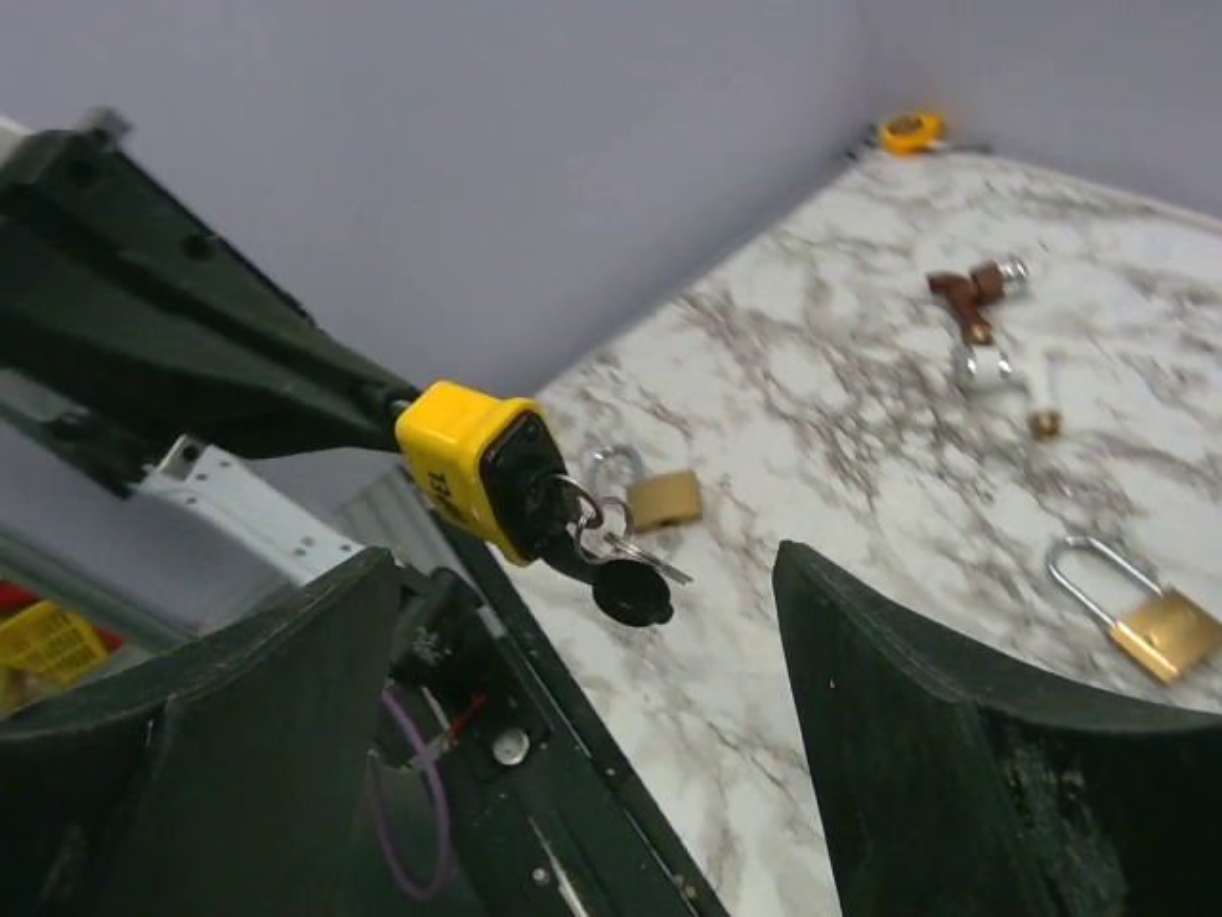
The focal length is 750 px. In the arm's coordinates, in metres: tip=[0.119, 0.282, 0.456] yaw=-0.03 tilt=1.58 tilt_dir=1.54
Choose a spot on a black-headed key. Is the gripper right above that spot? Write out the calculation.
Black-headed key: at (631, 589)
Where the gripper would land: below the image
Gap right in the image ≈ -0.009 m
Gap up in the image ≈ 0.028 m
Image right, in the arm's axes = (cos(yaw), sin(yaw)) = (cos(-0.03), sin(-0.03)) = (1.000, -0.030)
Image up, in the arm's axes = (-sin(yaw), cos(yaw)) = (0.030, 1.000)
Move = gap right × image right + gap up × image up = -0.009 × (1.000, -0.030) + 0.028 × (0.030, 1.000) = (-0.008, 0.028) m
Goal = tip + move = (0.119, 0.282) + (-0.008, 0.028) = (0.111, 0.310) m
Distance to move = √((-0.008)² + 0.028²) = 0.029 m
Lined up (within 0.02 m)? 0.029 ≥ 0.02, so no
